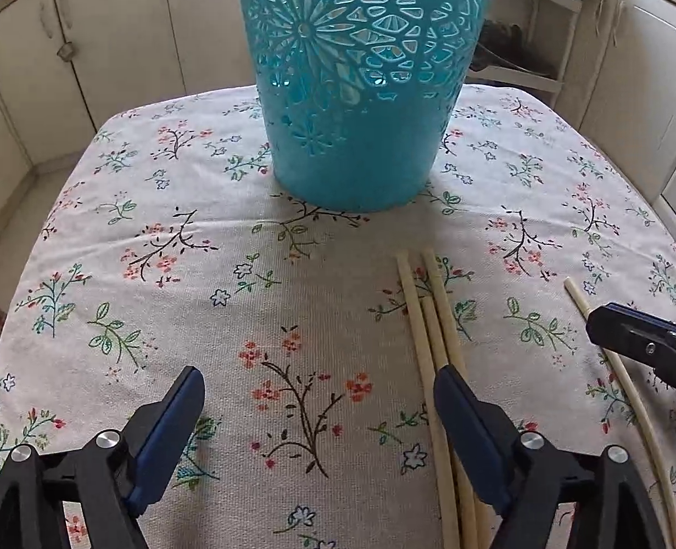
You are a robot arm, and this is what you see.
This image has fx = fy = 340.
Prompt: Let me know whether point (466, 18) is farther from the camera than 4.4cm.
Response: Yes

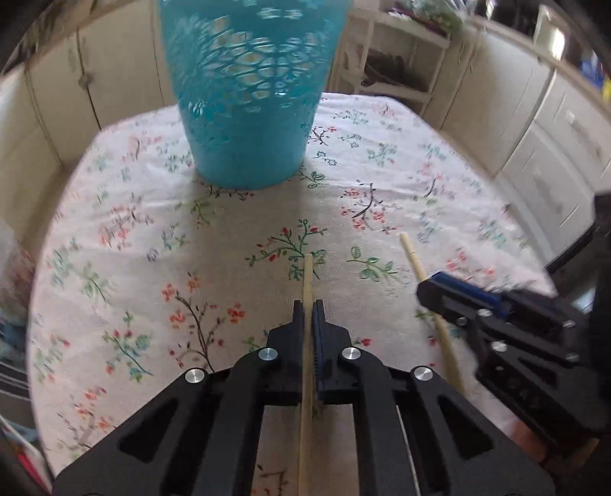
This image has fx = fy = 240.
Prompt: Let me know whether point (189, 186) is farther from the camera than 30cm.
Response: No

